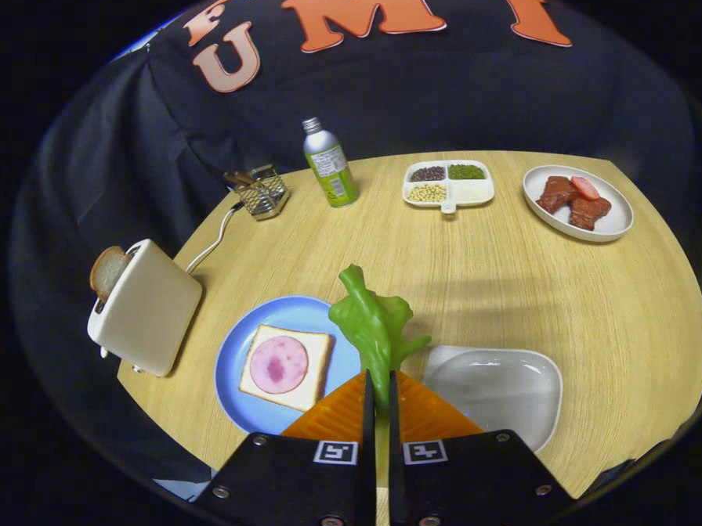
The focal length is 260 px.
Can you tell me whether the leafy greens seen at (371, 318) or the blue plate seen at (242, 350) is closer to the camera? the leafy greens
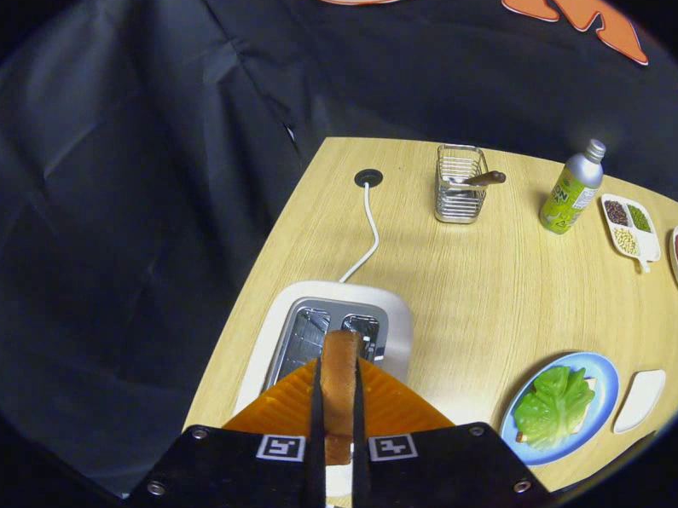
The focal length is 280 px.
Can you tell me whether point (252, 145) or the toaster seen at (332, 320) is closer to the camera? the toaster seen at (332, 320)
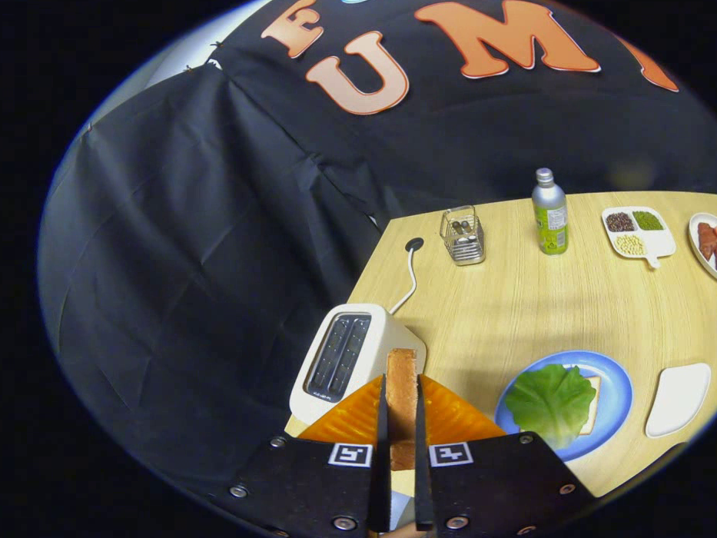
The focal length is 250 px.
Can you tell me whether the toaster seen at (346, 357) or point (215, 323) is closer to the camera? the toaster seen at (346, 357)
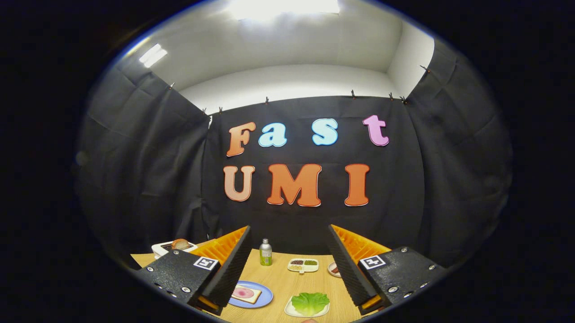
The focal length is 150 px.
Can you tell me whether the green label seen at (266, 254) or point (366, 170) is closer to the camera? the green label seen at (266, 254)
